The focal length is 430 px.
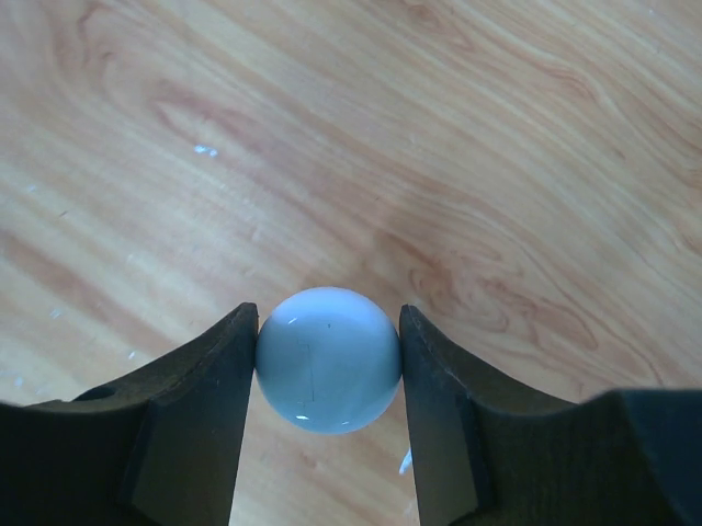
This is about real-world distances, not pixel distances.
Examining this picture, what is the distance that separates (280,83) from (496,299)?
12.3 cm

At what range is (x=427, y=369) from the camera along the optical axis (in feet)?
0.33

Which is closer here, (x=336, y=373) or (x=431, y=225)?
(x=336, y=373)

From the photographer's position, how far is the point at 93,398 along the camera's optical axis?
0.07 metres

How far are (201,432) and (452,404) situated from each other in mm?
52

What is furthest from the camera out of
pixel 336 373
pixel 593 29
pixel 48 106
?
pixel 48 106

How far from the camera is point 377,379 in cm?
13.1

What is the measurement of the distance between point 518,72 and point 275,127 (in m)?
0.10

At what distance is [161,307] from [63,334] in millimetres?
51

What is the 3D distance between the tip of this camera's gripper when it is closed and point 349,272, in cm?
3.4

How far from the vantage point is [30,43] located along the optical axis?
0.571 ft

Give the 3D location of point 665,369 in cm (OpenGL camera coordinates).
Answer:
(13.1, -4.5, -17.4)

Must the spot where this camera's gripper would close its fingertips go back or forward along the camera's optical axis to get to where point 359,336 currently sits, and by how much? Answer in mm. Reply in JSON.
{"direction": "back", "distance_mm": 19}

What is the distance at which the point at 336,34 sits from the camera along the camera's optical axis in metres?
0.16

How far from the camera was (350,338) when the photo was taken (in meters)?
0.13

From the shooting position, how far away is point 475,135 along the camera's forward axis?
16.6 centimetres

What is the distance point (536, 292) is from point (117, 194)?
0.592 feet

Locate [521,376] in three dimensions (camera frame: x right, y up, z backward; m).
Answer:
(0.074, -0.049, -0.180)

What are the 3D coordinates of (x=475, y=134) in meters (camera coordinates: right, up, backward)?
(0.050, 0.049, -0.166)

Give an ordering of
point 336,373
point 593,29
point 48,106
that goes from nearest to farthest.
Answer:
point 336,373, point 593,29, point 48,106

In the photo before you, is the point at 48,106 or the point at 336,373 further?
the point at 48,106

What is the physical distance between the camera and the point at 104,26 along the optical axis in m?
0.17

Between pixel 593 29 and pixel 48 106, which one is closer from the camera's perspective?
pixel 593 29

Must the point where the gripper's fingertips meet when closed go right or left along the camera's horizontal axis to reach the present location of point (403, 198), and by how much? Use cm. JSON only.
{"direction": "right", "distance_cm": 2.9}

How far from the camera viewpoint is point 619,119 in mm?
161

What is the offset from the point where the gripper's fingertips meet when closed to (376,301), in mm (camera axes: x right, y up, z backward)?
(19, 2, -31)

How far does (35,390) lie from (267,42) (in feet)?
0.62
